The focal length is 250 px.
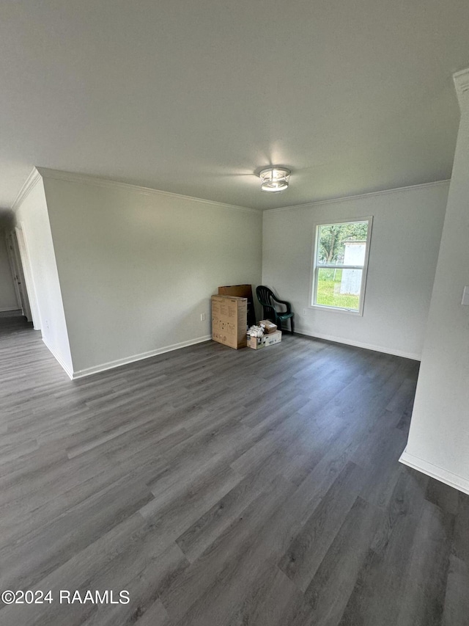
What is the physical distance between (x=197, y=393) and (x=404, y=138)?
300 cm

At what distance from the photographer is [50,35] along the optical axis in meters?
1.05

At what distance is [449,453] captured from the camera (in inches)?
64.7

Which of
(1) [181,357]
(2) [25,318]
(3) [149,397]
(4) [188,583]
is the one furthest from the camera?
(2) [25,318]

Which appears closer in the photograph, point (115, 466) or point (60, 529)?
point (60, 529)

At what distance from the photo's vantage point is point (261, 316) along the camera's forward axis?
5.39m

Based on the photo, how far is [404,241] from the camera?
3.50 metres

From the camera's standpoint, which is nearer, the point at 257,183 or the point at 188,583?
the point at 188,583

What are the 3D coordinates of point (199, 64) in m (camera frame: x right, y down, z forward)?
(-0.17, -1.22, 1.22)

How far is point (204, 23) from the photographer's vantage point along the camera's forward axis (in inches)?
39.4

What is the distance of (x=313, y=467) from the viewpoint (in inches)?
70.3

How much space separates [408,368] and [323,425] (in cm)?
192

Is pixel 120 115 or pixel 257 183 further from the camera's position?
pixel 257 183

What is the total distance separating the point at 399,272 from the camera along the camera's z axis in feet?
11.8

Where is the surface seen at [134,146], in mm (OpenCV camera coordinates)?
(-846, -1407, 2098)

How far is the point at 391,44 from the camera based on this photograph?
1.11 meters

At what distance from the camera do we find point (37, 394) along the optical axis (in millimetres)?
2754

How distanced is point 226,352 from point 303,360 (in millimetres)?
1182

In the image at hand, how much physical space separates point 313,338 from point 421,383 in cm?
289

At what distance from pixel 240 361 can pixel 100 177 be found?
9.62ft

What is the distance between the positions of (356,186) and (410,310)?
1.91 m

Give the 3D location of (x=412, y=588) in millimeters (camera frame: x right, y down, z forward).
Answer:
(802, 1243, 1119)

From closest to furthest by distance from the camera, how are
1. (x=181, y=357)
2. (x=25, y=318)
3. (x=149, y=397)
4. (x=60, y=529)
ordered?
(x=60, y=529) → (x=149, y=397) → (x=181, y=357) → (x=25, y=318)
